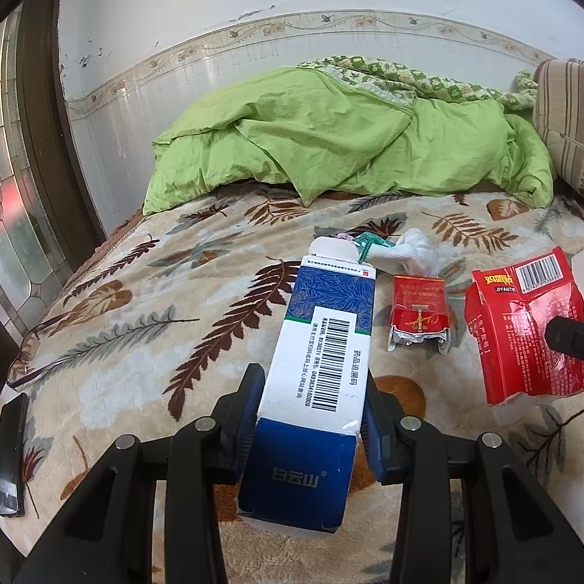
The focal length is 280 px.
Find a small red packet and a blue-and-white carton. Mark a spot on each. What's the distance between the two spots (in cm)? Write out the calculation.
Small red packet: at (420, 309), depth ≈ 23.5 cm
Blue-and-white carton: at (298, 473), depth ≈ 7.4 cm
Offset across the image ≈ 11.4 cm
Depth offset = 23.5 − 7.4 = 16.1 cm
Distance = √(offset across the image² + depth offset²) = √(11.4² + 16.1²) = 19.7 cm
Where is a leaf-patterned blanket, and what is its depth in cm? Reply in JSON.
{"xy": [160, 329], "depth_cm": 27.6}
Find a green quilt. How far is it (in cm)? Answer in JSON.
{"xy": [352, 124], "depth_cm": 49.8}
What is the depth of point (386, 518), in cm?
11.5
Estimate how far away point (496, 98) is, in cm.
49.0
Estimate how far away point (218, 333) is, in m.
0.264
